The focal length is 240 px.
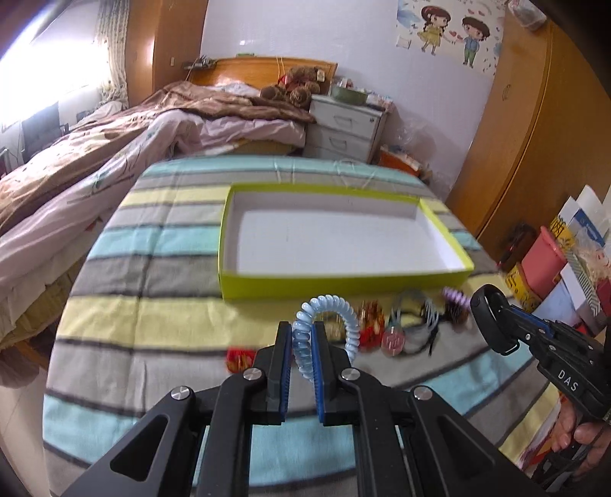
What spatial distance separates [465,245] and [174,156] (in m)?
0.823

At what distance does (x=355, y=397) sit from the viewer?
0.230 ft

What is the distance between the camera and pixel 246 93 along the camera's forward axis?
1.281m

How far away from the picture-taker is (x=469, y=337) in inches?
7.85

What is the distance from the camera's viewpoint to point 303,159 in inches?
16.82

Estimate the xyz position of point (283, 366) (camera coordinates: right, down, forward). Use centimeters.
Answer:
(-0.7, 3.7, 8.4)

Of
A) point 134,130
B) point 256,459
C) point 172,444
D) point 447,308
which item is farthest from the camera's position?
point 134,130

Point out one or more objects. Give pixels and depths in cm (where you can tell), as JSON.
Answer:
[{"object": "empty lime green box", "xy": [343, 283], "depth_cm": 19.2}, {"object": "white nightstand", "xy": [343, 130], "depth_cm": 110.1}, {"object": "unmade bed", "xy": [95, 160]}, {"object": "striped blanket", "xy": [152, 317], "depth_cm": 16.2}, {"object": "light blue spiral hair tie", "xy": [345, 309]}]

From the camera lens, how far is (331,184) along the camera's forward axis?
14.75 inches

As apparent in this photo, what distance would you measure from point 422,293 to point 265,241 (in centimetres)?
17.4

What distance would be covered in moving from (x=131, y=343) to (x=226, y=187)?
0.826 feet

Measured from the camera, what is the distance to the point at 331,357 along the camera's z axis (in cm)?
9.0

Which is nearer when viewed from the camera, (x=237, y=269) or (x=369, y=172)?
(x=237, y=269)

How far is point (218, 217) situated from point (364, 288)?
7.36 inches

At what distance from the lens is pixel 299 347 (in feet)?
0.393

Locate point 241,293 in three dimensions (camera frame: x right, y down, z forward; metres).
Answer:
(-0.050, 0.021, 0.183)

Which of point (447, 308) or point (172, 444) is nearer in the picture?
point (172, 444)

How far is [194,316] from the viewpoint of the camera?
173 mm
